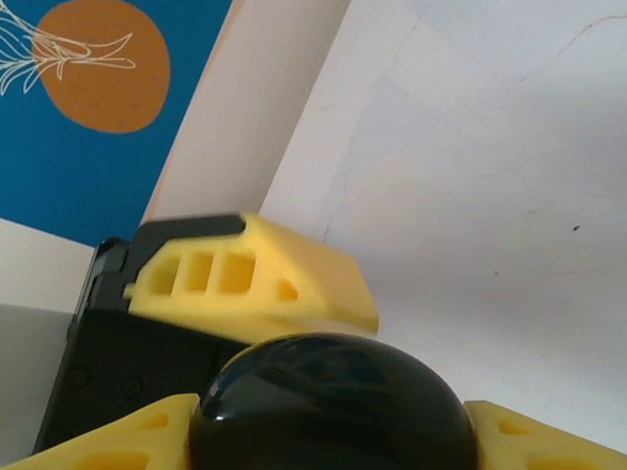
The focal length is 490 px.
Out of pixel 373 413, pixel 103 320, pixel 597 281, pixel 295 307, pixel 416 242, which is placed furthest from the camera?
pixel 416 242

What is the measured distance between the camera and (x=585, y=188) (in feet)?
0.88

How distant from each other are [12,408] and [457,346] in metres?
0.25

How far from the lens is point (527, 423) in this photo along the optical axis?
3.08 inches

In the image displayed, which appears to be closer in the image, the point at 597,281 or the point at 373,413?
the point at 373,413

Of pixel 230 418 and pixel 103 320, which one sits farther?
pixel 103 320

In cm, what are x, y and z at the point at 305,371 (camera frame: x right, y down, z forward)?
(-0.1, 2.1, 7.3)

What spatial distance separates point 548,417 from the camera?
0.24 m

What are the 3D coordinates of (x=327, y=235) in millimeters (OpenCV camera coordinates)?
(15, 0, 493)

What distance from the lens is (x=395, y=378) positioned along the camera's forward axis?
74 mm

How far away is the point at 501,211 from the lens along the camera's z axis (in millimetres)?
314

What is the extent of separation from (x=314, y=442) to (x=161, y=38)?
25.97 inches

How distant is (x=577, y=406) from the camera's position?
0.757 ft

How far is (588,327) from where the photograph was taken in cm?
24.0

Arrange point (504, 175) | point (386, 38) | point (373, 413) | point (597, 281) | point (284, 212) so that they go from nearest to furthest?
1. point (373, 413)
2. point (597, 281)
3. point (504, 175)
4. point (386, 38)
5. point (284, 212)

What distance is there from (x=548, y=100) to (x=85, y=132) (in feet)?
1.76

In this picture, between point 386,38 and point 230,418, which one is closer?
point 230,418

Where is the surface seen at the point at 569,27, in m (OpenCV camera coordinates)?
(0.171, -0.138, 0.320)

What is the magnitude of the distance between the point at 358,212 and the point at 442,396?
0.39 metres

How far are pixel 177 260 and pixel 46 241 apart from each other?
1.907ft

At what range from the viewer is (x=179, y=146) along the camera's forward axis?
670mm

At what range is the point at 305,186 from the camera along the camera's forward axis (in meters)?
0.57

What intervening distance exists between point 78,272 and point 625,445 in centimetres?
63.1
